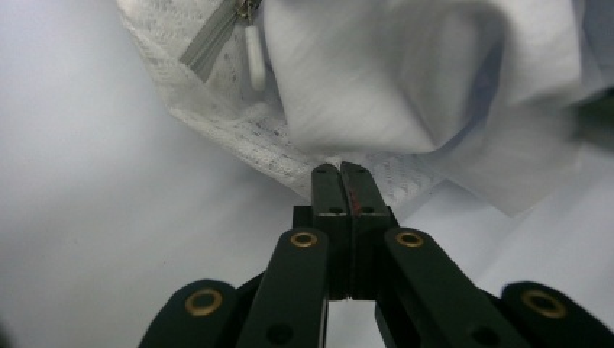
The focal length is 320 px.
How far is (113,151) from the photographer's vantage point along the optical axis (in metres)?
0.13

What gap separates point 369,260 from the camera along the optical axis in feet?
0.25

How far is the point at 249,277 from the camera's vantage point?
12.6 cm

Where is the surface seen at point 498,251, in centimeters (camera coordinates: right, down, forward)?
(8.8, 3.5, 14.3)

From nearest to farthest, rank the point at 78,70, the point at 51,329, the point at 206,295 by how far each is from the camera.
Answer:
the point at 206,295 < the point at 51,329 < the point at 78,70

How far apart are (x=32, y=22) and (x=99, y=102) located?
5.0cm

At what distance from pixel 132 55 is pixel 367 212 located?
0.13 m

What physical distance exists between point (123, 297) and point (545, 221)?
0.19m

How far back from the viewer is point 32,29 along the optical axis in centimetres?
14.0

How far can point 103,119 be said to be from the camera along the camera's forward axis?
13.3 cm

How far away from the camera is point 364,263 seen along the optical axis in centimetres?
7.6

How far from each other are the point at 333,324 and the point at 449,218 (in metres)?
0.07

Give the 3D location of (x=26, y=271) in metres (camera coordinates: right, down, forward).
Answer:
(-0.104, 0.036, 0.116)

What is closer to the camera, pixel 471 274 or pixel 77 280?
pixel 77 280

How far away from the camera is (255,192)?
0.442 feet

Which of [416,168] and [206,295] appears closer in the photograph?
[206,295]

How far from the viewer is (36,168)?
4.91 inches
